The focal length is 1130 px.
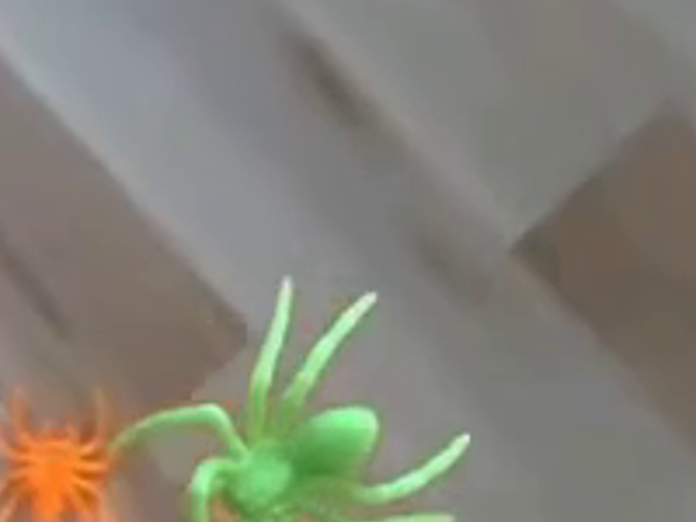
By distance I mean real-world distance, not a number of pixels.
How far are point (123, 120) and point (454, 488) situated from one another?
91mm

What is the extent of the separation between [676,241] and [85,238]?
0.107m

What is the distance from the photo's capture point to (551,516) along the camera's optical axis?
0.212m

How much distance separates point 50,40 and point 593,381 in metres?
0.117

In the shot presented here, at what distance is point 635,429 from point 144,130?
0.105 meters

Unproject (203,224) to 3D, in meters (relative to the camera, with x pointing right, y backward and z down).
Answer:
(-0.027, -0.208, -0.007)

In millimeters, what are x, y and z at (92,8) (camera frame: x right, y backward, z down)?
(-47, -209, -46)

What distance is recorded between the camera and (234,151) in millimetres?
210

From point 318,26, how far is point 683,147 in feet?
0.226

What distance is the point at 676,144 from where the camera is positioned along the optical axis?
0.715 ft

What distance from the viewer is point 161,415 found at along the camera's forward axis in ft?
0.672

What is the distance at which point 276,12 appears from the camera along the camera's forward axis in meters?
0.212

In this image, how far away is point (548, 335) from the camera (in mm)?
214

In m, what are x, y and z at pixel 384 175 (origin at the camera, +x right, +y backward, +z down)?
(0.006, -0.212, -0.015)

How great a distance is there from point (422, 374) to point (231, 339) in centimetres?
3.5

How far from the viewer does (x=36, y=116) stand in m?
0.206

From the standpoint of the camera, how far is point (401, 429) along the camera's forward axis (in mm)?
210

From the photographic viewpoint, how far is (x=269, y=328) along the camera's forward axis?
20.8 centimetres
